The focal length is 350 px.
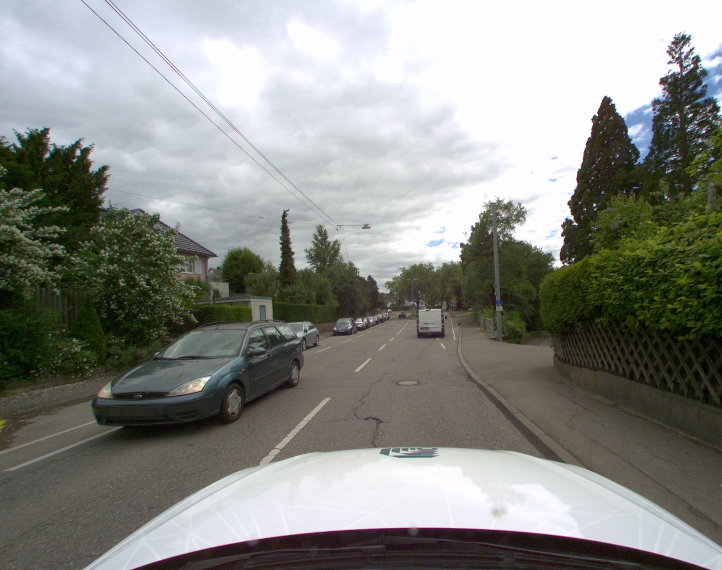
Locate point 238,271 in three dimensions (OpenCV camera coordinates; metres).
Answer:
(-14.67, -1.45, 46.19)

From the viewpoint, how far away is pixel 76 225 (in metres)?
15.1

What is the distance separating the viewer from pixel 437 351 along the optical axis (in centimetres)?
1423

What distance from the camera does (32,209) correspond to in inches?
407

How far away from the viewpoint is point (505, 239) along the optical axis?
1454 inches

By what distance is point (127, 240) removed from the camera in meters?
13.5

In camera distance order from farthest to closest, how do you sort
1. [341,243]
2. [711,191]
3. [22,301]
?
[341,243]
[22,301]
[711,191]

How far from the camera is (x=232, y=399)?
5.58 meters

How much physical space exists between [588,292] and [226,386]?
18.2ft

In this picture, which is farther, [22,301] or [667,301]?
[22,301]

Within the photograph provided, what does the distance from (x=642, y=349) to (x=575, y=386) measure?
1.93m

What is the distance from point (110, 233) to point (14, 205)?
3413mm

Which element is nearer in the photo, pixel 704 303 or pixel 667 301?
pixel 704 303

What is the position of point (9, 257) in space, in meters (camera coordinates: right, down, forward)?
(-7.42, -0.52, 8.68)

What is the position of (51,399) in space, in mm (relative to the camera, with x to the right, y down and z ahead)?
(-6095, 2310, 7752)

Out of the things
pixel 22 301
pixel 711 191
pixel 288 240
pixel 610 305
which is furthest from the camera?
pixel 288 240

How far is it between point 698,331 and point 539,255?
5593cm

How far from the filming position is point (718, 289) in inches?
108

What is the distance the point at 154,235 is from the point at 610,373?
13697mm

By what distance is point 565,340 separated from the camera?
658 cm

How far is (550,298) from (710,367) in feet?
12.0

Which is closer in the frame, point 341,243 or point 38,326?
point 38,326

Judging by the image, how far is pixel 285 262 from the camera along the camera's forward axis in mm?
35893
